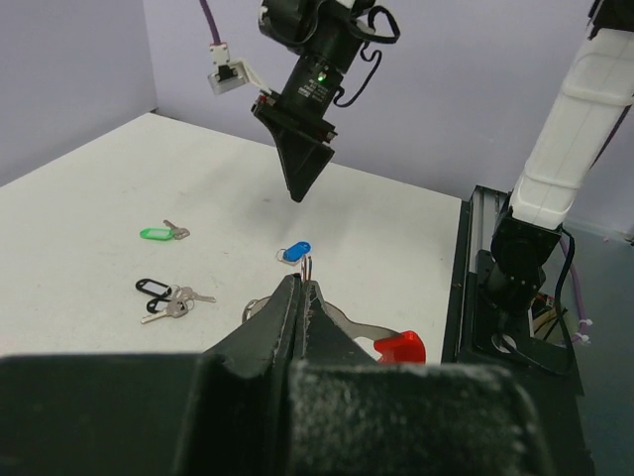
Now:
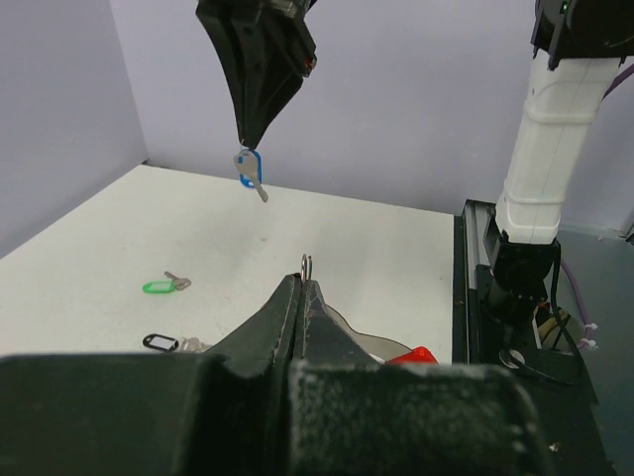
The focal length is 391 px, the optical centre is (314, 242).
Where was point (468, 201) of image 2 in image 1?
[477, 187]
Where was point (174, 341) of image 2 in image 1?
[167, 288]
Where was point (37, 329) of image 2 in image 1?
[29, 261]
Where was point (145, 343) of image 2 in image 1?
[137, 287]
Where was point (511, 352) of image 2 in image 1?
[504, 337]
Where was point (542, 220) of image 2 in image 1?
[551, 203]
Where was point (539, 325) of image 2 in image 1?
[535, 317]
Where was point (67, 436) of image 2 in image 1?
on the gripper
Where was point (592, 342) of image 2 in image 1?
[585, 337]
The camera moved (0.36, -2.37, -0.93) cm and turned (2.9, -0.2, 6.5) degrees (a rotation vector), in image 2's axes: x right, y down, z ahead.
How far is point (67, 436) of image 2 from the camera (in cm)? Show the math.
Same point in image 1: it moves with the camera, so can't triangulate
Estimated depth ≈ 3.0 cm
